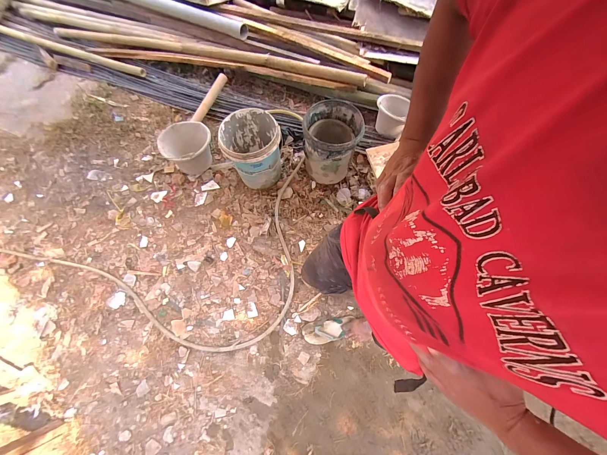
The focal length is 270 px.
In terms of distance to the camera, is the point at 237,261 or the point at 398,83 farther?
the point at 398,83

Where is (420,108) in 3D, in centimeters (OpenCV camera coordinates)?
(21.2, -21.5, 48.2)

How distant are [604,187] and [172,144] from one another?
1.757 m

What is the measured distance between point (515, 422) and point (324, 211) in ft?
4.043

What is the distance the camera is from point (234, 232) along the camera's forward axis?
149.2cm

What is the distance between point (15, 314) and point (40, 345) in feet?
0.770

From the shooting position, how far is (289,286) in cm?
137.4

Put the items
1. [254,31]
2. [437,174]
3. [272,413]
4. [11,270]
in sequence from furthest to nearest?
[254,31] → [11,270] → [272,413] → [437,174]

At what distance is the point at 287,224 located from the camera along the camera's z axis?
4.933 ft

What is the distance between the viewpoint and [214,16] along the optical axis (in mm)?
1752

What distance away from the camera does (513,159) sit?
0.189 metres

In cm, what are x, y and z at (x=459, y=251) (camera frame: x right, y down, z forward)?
(15.3, 2.4, 26.0)

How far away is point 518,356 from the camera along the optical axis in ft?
0.757

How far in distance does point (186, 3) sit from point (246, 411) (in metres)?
2.405

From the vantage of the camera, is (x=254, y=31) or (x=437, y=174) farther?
(x=254, y=31)

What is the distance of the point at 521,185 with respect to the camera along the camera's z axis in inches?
7.38

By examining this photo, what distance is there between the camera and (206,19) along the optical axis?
177.2 cm

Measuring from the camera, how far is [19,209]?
5.056 feet

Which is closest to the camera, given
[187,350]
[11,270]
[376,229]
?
[376,229]

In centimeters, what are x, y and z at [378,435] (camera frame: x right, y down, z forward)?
(30.9, 85.3, 109.5)

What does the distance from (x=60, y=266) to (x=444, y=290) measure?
184.1 cm

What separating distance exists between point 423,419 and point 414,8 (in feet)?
7.519

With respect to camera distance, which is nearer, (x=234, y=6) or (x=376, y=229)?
(x=376, y=229)
